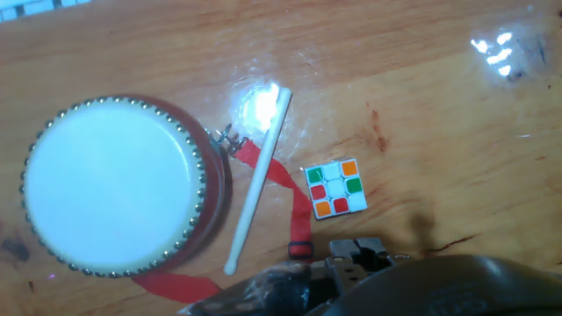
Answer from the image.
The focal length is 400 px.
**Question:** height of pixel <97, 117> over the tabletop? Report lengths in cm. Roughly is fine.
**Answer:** It's 11 cm up.

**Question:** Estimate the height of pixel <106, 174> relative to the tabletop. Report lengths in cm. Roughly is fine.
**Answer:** Its height is 12 cm.

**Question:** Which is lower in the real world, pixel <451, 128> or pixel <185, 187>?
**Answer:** Pixel <451, 128> is lower.

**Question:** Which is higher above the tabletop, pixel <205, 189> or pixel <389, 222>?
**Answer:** It's pixel <205, 189>.

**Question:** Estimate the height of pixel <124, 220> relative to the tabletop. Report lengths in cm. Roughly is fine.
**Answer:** Its height is 11 cm.

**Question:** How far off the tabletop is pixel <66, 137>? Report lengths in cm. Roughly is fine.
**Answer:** It's 12 cm up.

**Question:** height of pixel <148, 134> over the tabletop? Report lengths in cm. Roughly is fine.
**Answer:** Its height is 11 cm.

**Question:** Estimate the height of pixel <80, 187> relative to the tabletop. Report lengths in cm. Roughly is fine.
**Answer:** It's 12 cm up.

